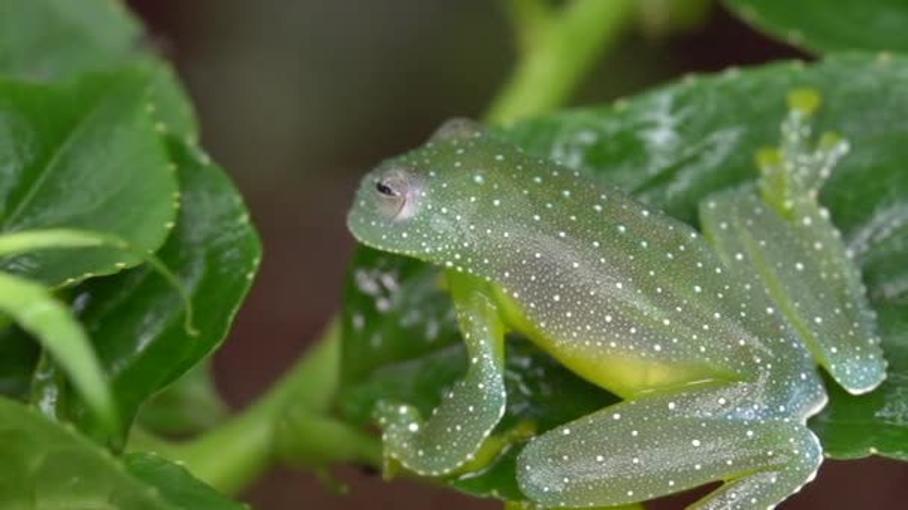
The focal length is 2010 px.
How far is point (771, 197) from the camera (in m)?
0.11
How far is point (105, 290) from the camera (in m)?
0.10
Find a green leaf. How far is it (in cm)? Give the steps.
Pixel: (157, 306)
Edge pixels: (88, 425), (229, 181)
Apparent size = √((229 - 88)² + (425 - 181)²) = 282 px
Physical size ≈ 1.4 cm
Distance from the camera = focal length × physical size / apparent size = 2010 × 1.4 / 282 = 10.0 cm
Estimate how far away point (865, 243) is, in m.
0.10
